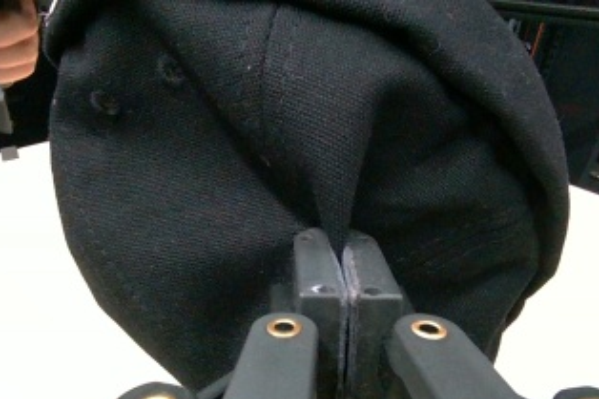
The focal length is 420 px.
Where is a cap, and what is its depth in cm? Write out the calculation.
Position in the image: (201, 191)
Opposite edges: (56, 195), (567, 195)
Apparent span = 567 - 56 = 511 px
Real span ≈ 15.2 cm
Depth = focal length · real span / apparent span = 420 · 15.2 / 511 = 12.5 cm
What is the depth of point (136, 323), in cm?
12.9
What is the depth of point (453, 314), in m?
0.133
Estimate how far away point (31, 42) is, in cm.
26.1
